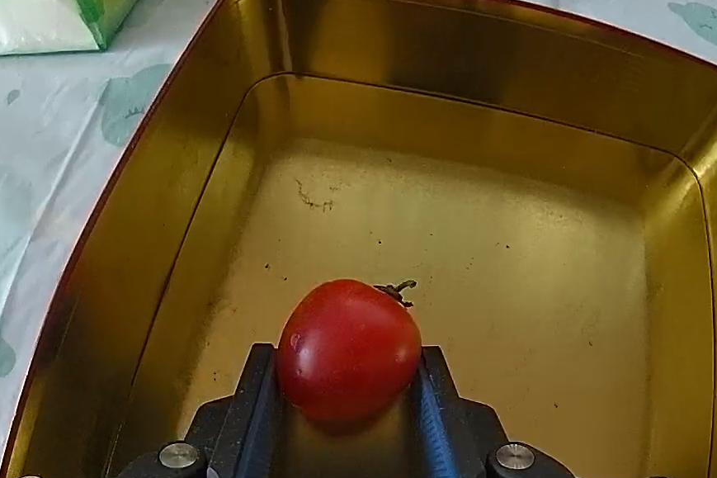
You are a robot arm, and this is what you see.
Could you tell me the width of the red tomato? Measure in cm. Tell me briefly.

The red tomato measures 3.0 cm across.

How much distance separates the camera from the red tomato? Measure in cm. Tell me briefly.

Along the camera's viewing axis, the red tomato is 10.5 cm out.

